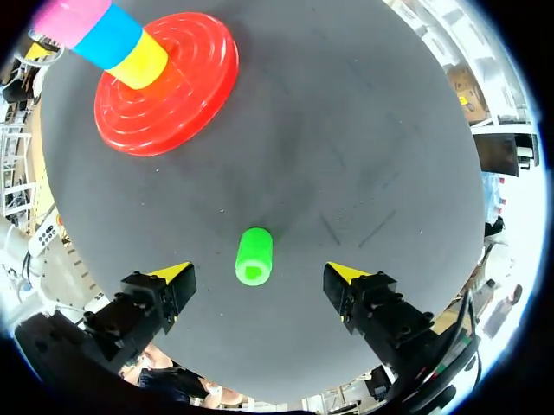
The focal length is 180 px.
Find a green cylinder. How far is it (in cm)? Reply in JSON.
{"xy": [253, 257], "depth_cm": 11.7}
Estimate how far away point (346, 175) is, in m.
0.152
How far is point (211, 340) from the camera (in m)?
0.191
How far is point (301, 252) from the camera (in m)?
0.164
